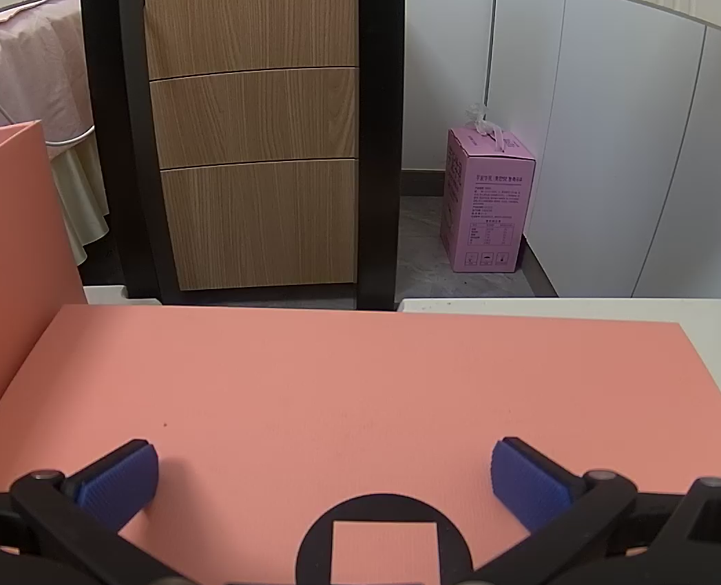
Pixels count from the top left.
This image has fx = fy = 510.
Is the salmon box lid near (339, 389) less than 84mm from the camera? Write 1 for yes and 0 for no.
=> 0
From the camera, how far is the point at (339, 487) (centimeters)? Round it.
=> 15cm
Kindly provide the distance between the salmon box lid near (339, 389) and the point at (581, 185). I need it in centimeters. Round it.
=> 69cm
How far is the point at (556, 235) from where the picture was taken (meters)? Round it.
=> 0.84m
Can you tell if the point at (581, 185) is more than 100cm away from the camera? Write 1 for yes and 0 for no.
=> 0
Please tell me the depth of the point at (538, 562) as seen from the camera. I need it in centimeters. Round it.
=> 6cm
